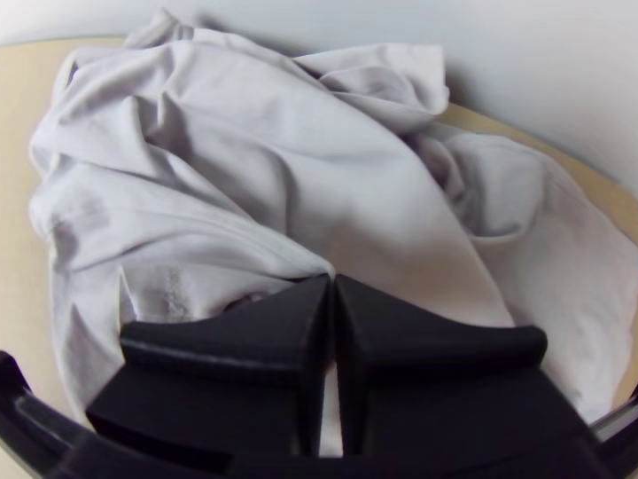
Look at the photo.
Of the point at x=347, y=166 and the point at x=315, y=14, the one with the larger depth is the point at x=315, y=14.
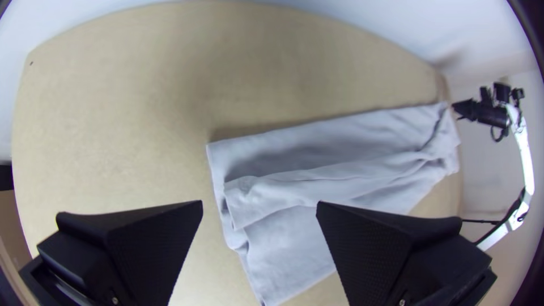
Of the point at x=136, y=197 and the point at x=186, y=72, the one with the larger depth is the point at x=186, y=72.
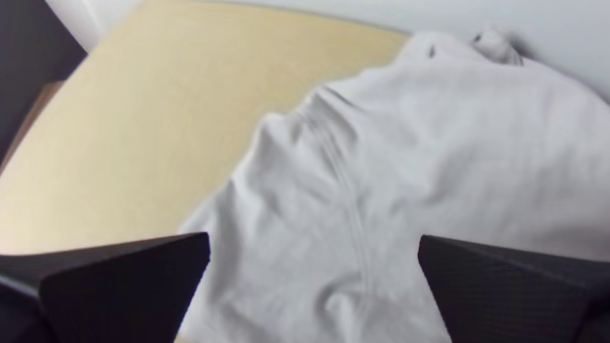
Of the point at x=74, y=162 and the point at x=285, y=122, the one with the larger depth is the point at x=74, y=162.
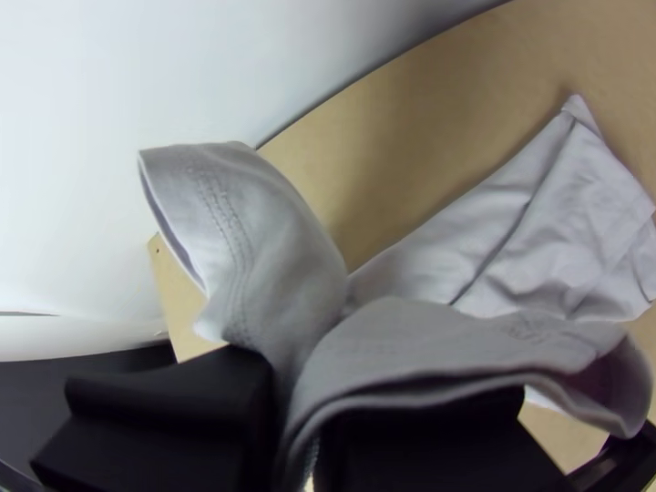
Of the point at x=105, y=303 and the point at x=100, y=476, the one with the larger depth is the point at x=105, y=303.
